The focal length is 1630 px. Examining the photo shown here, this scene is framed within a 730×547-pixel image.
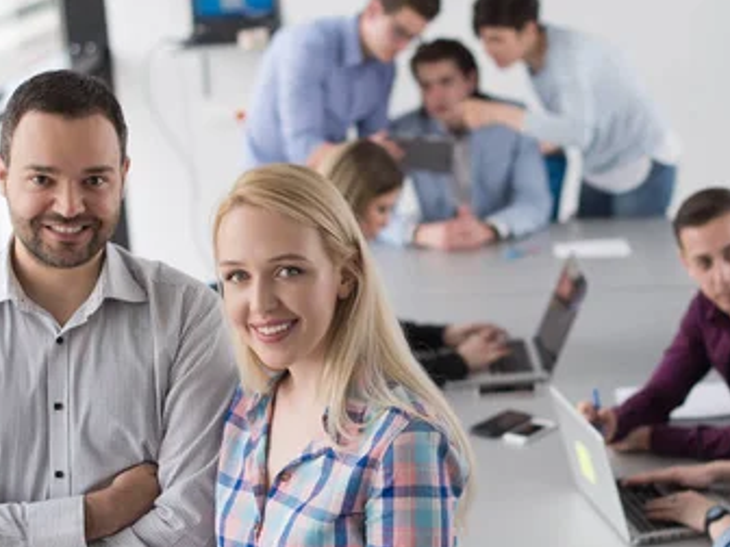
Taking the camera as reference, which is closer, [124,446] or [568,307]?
[124,446]

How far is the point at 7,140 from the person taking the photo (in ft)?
7.43

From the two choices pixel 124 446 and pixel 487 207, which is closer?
pixel 124 446

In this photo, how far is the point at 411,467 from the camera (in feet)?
6.30

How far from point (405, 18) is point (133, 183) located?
2399mm

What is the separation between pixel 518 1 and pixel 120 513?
3.59m

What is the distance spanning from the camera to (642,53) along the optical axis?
6.93 m

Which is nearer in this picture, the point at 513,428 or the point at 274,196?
the point at 274,196

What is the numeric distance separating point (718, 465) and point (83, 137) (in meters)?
1.71

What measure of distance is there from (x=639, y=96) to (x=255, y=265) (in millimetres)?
3853

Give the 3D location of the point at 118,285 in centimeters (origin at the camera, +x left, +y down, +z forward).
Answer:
(35, 2, 231)

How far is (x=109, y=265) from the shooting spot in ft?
7.57

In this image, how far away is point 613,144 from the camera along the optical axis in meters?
5.72

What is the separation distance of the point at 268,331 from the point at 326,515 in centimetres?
24

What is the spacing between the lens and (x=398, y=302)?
4944mm

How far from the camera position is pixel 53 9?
725 centimetres

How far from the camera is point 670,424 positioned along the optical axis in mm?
3797

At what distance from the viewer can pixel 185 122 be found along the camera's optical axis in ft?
24.2

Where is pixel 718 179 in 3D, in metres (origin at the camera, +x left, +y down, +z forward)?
(-1.55, -0.41, 7.10)

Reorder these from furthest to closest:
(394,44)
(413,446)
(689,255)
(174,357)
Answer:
(394,44) → (689,255) → (174,357) → (413,446)

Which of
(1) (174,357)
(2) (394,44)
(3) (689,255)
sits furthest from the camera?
(2) (394,44)

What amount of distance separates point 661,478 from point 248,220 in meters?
1.63

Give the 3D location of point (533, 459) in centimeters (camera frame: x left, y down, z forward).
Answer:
(-38, 42, 368)
